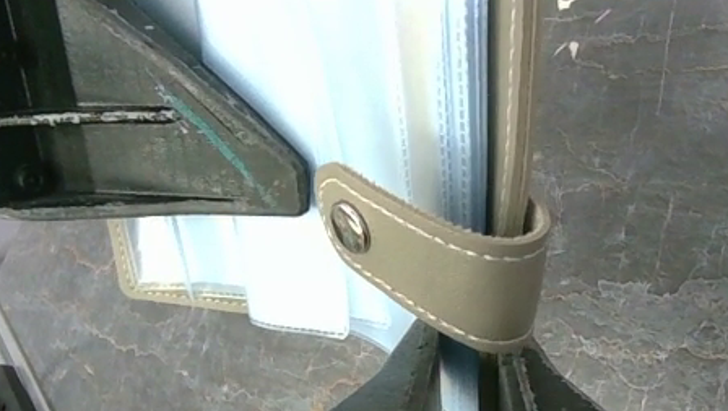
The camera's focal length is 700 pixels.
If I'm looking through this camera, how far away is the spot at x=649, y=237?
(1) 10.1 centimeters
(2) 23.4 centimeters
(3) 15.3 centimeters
2

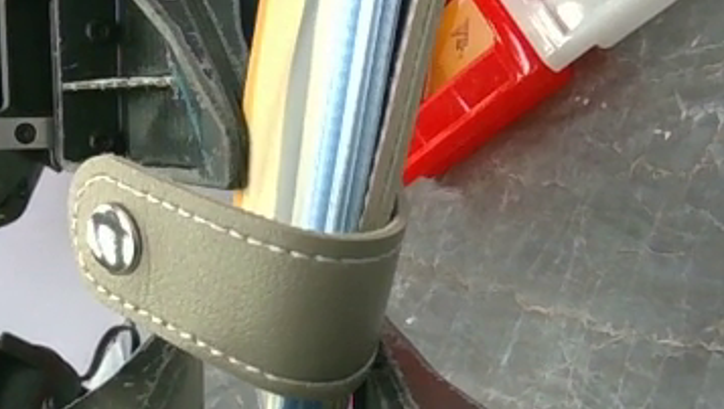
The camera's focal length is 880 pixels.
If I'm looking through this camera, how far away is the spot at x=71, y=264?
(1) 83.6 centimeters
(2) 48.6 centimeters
1

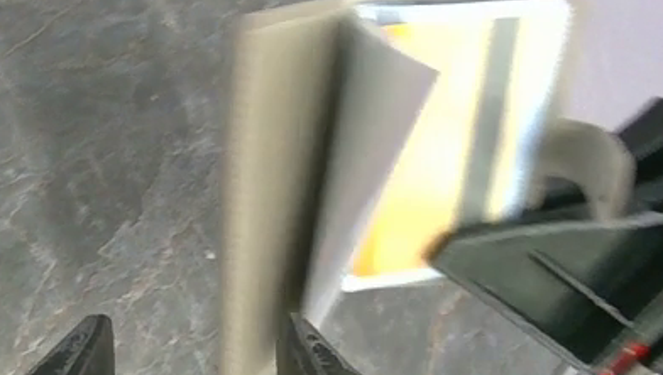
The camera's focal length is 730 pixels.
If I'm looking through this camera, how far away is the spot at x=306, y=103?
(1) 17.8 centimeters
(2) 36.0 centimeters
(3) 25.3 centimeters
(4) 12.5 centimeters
1

